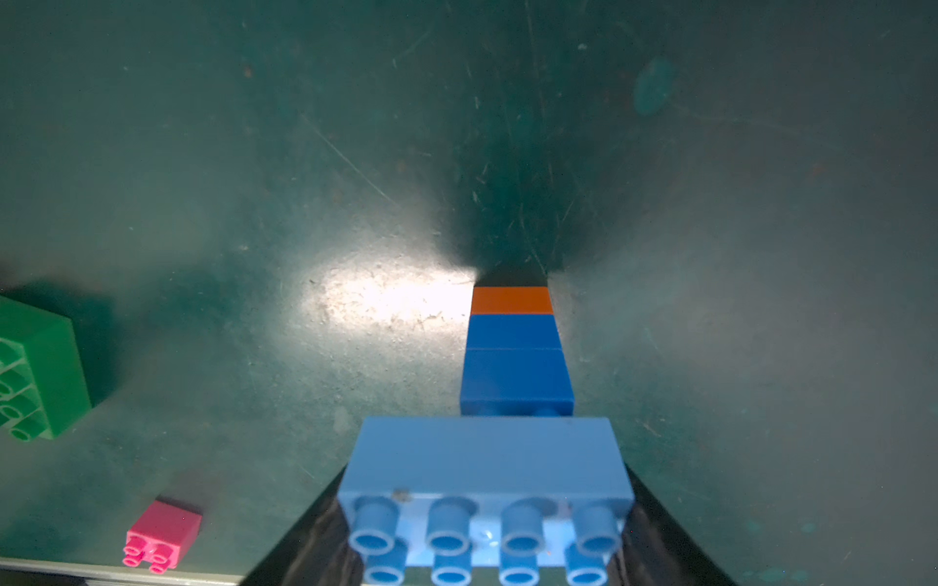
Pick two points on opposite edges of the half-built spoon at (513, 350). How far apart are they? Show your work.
Physical size ≈ 3.2 cm
Edges: (465, 350), (562, 350)
Size in pixels = 562 − 465 = 97 px
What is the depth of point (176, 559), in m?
0.224
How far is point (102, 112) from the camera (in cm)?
12.0
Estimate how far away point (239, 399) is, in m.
0.181
